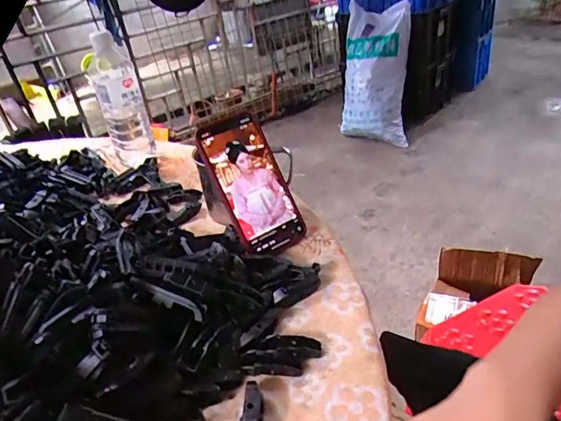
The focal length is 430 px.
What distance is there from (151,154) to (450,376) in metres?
0.57

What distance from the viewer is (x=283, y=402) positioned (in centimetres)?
34.2

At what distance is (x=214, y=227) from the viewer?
0.54 metres

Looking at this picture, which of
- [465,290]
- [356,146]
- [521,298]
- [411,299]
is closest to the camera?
[521,298]

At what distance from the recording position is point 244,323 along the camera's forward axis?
39.6 centimetres

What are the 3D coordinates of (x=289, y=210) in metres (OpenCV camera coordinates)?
(0.010, 0.000, 0.506)

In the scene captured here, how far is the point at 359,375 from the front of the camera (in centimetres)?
35.2

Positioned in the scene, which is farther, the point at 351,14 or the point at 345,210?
the point at 345,210

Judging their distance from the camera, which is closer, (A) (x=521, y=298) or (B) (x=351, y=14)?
(A) (x=521, y=298)

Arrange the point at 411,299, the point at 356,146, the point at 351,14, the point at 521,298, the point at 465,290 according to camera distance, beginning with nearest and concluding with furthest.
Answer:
the point at 521,298 < the point at 465,290 < the point at 411,299 < the point at 351,14 < the point at 356,146

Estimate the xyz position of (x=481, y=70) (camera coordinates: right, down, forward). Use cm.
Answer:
(111.4, -77.5, 239.5)

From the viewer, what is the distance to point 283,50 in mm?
2006

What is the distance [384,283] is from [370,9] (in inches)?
37.66

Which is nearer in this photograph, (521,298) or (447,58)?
(521,298)

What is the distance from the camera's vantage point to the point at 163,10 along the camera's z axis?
69.45 inches

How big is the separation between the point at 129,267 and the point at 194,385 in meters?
0.13

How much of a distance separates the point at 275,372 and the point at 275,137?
5.835ft

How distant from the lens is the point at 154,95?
6.645 feet

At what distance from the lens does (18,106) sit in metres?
1.83

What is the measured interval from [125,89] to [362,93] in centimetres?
132.3

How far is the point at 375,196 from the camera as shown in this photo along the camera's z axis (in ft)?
6.02

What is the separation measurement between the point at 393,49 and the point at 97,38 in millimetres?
1410

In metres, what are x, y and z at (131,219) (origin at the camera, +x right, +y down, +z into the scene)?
(-0.199, 0.012, 0.575)
